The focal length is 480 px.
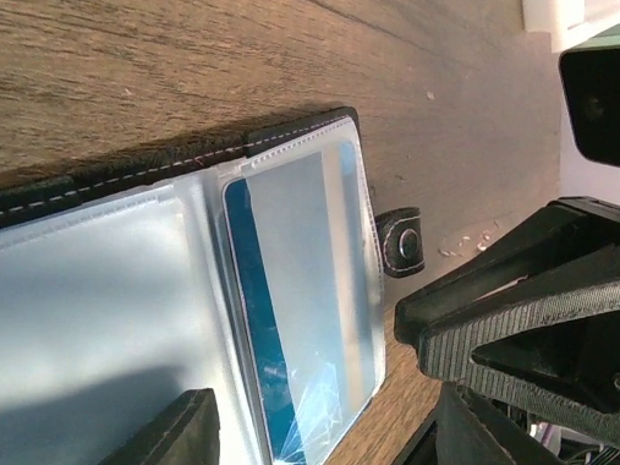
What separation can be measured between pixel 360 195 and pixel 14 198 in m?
0.09

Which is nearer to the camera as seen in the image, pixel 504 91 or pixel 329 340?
pixel 329 340

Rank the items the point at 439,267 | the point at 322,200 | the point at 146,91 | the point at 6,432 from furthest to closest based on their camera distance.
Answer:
the point at 439,267 > the point at 322,200 > the point at 146,91 > the point at 6,432

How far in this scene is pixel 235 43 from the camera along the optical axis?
116mm

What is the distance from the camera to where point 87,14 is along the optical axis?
85 mm

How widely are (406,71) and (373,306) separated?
0.336 feet

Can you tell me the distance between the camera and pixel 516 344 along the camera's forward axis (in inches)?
6.46

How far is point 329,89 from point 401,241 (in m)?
0.06

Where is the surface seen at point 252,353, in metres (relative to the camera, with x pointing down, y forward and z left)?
(0.028, 0.111, 0.013)

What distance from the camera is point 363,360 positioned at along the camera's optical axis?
0.15 metres

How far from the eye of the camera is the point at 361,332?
0.15 metres

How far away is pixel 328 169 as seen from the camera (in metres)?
0.13

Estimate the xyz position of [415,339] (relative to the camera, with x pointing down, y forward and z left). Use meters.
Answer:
(0.035, 0.157, -0.035)

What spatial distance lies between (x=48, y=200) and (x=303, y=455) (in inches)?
3.69

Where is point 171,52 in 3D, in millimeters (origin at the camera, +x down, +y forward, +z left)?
(-37, 101, 29)

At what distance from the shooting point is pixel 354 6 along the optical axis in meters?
0.16

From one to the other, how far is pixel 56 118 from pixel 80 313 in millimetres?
33

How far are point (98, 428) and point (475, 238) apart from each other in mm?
256

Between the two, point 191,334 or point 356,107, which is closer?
point 191,334

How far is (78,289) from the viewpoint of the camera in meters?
0.08

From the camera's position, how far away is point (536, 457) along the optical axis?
62 millimetres

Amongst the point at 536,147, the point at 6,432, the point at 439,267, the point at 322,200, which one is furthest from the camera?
the point at 536,147

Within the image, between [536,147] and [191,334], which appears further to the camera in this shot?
[536,147]
